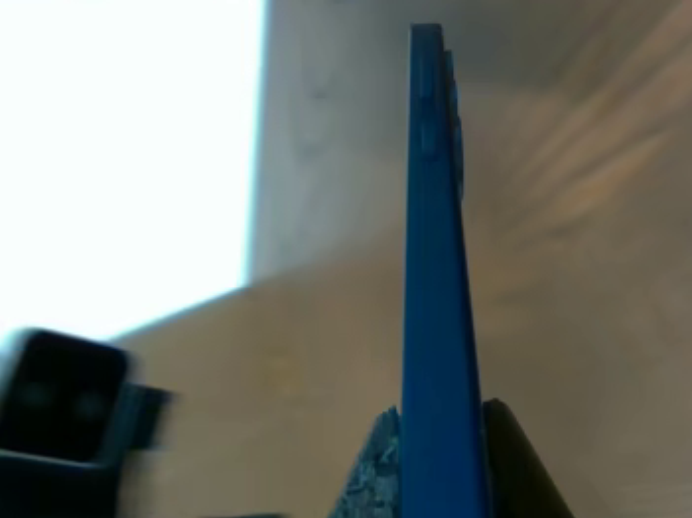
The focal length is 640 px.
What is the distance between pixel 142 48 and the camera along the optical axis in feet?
1.84

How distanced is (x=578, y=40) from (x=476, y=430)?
0.826ft

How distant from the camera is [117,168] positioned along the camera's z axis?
2.269ft

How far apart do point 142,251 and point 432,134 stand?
804 millimetres

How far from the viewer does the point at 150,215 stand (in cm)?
80.1

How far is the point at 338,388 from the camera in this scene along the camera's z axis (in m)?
0.82

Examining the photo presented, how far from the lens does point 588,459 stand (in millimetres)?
381

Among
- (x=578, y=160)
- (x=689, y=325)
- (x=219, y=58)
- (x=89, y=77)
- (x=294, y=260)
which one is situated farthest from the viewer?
(x=294, y=260)

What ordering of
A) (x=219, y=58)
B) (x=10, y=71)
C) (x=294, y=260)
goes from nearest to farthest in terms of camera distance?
(x=10, y=71) < (x=219, y=58) < (x=294, y=260)

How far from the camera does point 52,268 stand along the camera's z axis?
804 millimetres

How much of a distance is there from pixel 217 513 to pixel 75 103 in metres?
0.64

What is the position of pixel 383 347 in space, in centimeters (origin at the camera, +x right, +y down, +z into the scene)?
(3.8, 8.6, 62.6)

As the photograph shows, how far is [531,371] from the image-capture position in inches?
15.87

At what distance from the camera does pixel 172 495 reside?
38.48 inches

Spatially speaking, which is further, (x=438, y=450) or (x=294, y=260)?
(x=294, y=260)

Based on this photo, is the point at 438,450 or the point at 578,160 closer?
the point at 438,450

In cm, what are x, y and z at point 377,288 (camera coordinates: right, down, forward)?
(3.1, 2.7, 58.9)

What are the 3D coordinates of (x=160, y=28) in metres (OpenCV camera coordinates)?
(-0.154, -0.194, 0.550)

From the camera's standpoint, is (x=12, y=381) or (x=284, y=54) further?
(x=284, y=54)

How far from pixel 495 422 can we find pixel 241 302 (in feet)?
3.45

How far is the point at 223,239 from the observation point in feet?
3.08

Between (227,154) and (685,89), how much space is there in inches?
23.37

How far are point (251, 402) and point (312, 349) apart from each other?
9.26 inches
